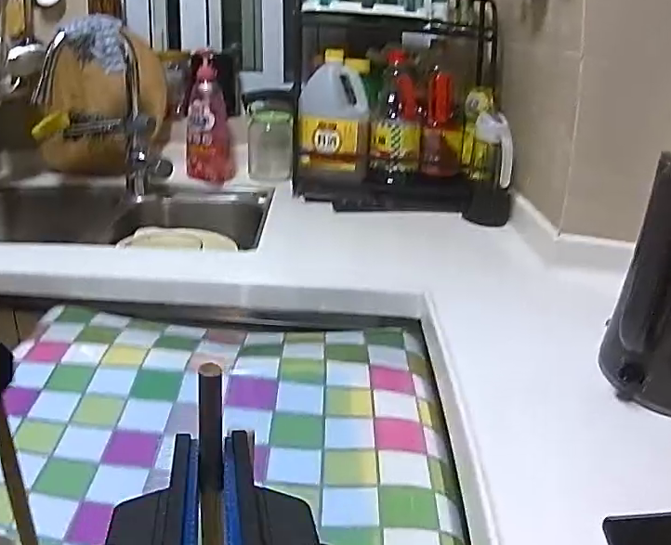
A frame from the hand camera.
(1) the spot at (95, 58) vs the spot at (427, 470), which is further away
Solution: The spot at (95, 58).
(2) the spot at (179, 116) vs the spot at (118, 357), which is further away
Solution: The spot at (179, 116).
(3) the spot at (185, 266) vs the spot at (47, 207), which is further away
Solution: The spot at (47, 207).
(4) Give me the depth of the spot at (635, 231). [centimetres]
Solution: 82.5 centimetres.
(5) How long would a straight line from the spot at (635, 231) to the spot at (47, 207) be, in centimetres?
Solution: 113.7 centimetres.
